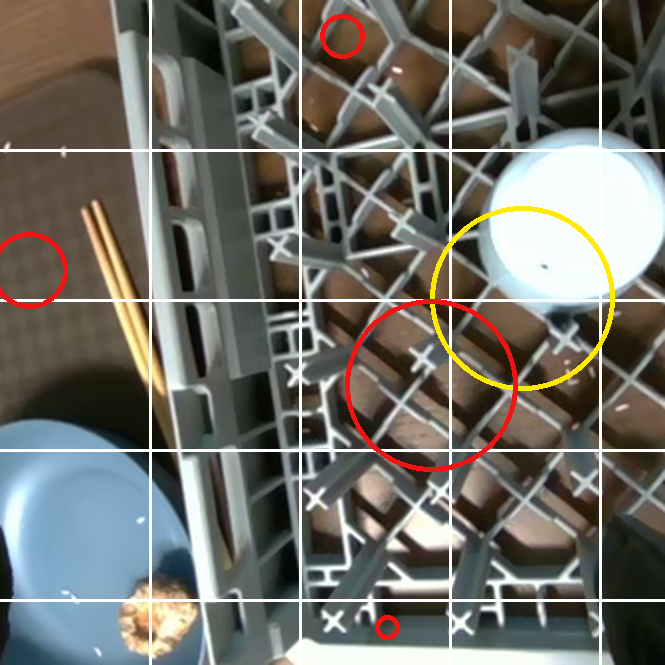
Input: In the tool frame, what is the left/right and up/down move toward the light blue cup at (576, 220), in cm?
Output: Right 8.8 cm and up 1.8 cm.
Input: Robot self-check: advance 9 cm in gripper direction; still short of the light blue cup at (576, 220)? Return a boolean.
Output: True
